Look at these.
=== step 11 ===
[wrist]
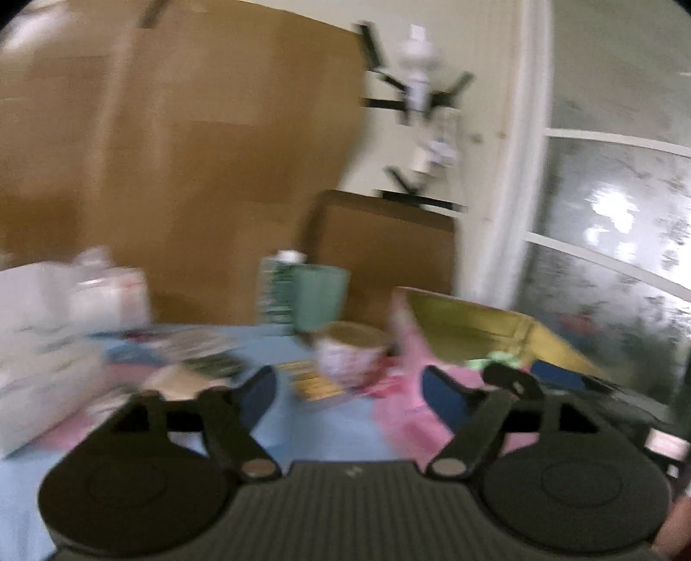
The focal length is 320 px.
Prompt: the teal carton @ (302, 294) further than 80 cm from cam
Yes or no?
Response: No.

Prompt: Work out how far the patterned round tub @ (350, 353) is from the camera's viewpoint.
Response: 35.6 cm.

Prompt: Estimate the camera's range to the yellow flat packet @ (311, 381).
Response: 34.6 cm.

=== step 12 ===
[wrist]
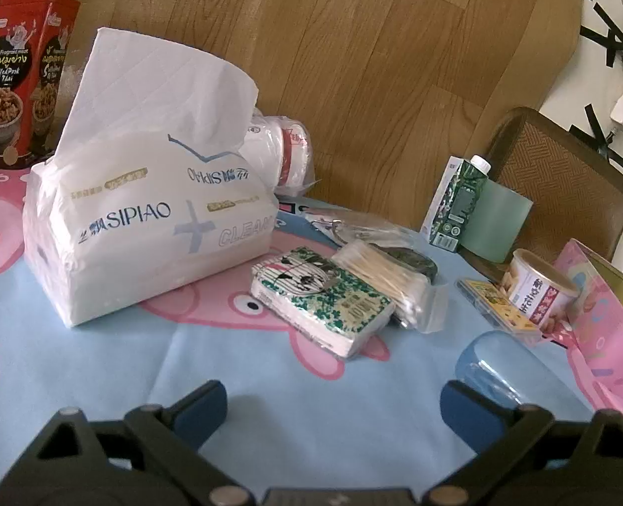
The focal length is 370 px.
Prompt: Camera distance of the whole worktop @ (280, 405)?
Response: 15.6 cm.

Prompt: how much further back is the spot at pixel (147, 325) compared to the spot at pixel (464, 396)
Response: 6.0 cm.

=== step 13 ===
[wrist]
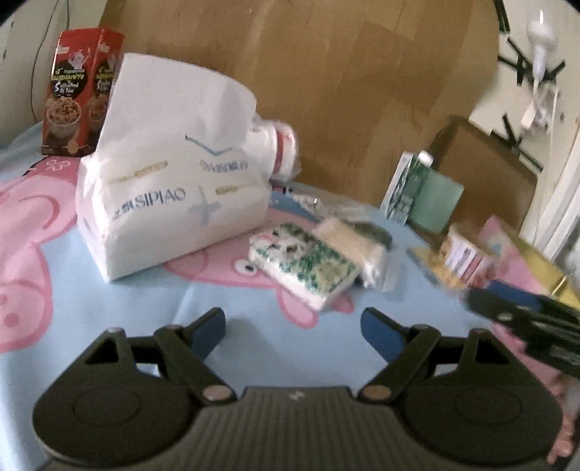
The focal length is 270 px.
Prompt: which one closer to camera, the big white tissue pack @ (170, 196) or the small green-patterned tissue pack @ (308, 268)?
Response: The big white tissue pack.

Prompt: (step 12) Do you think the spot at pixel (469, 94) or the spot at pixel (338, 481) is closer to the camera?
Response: The spot at pixel (338, 481).

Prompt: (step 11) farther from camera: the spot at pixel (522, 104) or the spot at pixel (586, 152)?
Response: The spot at pixel (522, 104).

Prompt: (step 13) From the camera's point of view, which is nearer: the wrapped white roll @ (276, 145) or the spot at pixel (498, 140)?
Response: The wrapped white roll @ (276, 145).

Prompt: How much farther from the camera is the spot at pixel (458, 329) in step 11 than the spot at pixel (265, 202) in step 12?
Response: 37.0 cm.

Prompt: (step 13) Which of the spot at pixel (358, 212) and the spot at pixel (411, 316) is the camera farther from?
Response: The spot at pixel (358, 212).

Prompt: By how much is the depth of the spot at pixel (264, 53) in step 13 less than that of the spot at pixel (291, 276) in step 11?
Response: 12.7 cm.

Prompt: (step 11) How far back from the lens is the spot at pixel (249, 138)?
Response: 43.2 cm.

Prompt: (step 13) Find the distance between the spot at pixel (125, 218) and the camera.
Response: 13.2 cm.

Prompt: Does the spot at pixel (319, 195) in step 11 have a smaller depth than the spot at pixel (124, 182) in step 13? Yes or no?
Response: No.

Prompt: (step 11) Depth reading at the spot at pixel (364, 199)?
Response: 55.8 cm.

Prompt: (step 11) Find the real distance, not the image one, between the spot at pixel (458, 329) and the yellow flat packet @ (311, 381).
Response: 37.7 cm.

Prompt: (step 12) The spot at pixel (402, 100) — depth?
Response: 44.6 cm.

